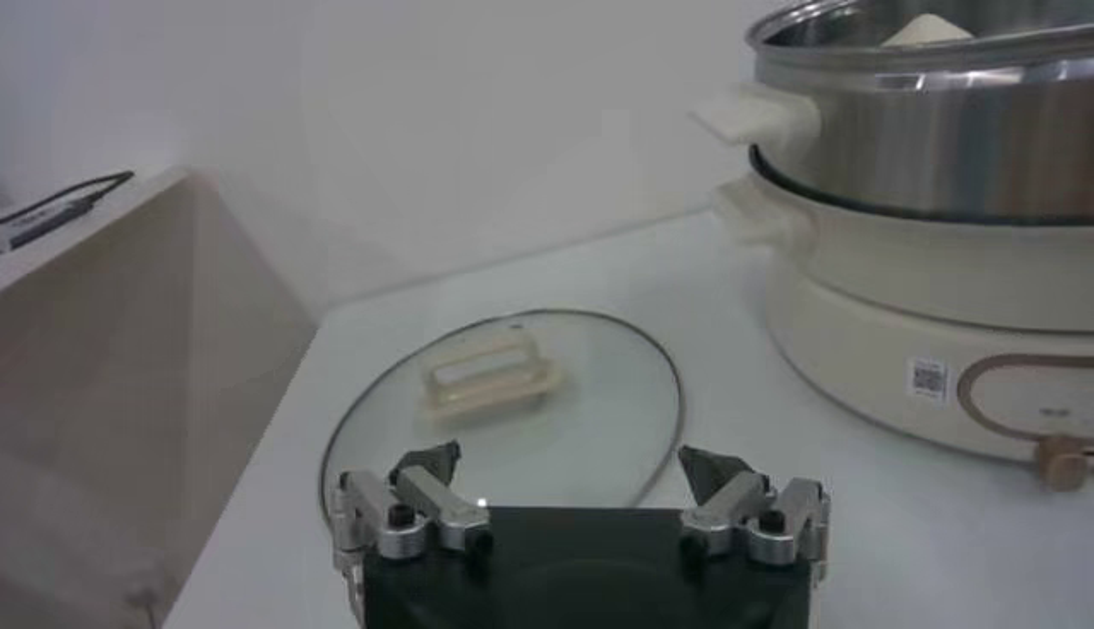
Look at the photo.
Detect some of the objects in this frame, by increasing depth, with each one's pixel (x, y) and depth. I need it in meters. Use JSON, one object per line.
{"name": "stainless steel steamer pot", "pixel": [994, 127], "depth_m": 0.219}
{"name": "cream electric cooker", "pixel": [920, 183], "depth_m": 0.247}
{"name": "glass pot lid", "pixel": [542, 407], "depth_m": 0.436}

